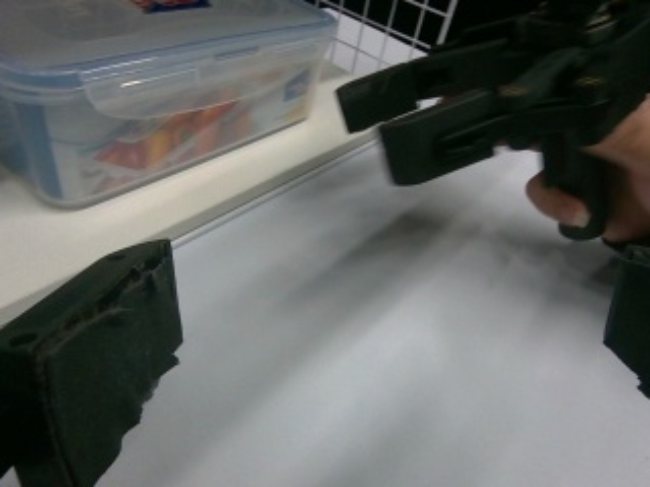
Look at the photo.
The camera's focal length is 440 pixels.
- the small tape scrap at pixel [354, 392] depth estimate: not visible
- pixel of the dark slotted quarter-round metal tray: can't see any dark slotted quarter-round metal tray
